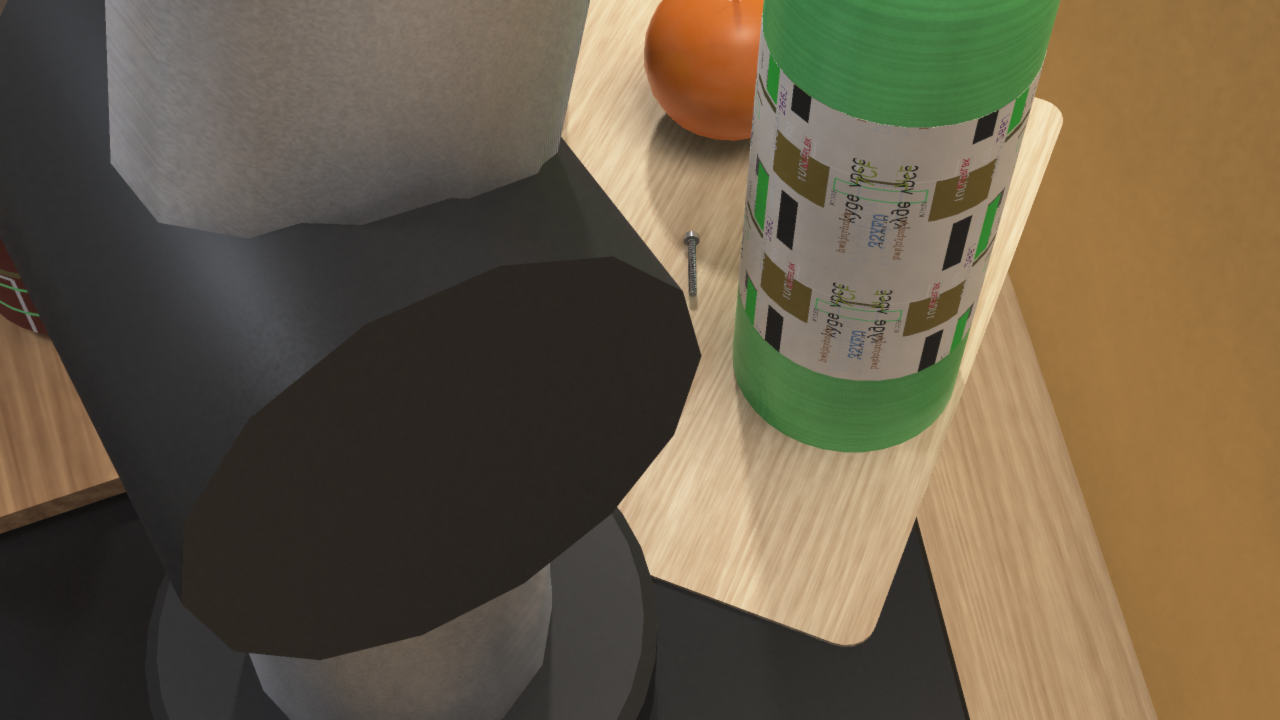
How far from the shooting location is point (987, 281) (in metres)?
0.592

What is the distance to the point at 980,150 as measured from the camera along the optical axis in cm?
44.2

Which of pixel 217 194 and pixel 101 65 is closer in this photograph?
pixel 217 194

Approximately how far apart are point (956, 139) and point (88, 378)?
0.227 metres

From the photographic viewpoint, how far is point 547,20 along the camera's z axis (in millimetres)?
275

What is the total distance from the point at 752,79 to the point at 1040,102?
12.7cm

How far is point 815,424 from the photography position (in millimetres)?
540

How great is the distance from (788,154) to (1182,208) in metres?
0.772

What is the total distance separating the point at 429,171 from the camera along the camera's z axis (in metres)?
0.281

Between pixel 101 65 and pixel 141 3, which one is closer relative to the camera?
pixel 141 3

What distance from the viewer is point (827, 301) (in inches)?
19.30

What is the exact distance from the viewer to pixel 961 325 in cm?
51.6

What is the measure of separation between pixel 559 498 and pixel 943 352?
8.14 inches

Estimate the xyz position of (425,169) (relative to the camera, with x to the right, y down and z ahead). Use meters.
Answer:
(-0.036, -0.032, 0.281)

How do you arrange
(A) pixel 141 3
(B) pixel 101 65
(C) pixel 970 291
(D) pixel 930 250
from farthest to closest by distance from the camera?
(C) pixel 970 291 → (D) pixel 930 250 → (B) pixel 101 65 → (A) pixel 141 3

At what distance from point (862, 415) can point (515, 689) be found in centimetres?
14.8

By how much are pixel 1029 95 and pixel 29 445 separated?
12.85 inches

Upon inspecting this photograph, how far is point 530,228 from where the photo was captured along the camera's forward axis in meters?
0.291

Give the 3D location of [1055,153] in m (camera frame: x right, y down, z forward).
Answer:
(0.344, -0.171, 1.395)

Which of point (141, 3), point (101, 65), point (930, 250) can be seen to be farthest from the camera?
point (930, 250)

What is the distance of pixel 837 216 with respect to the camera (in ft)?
1.512

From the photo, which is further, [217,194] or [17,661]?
[17,661]

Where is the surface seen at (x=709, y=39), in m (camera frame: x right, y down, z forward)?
(0.024, -0.112, 0.587)
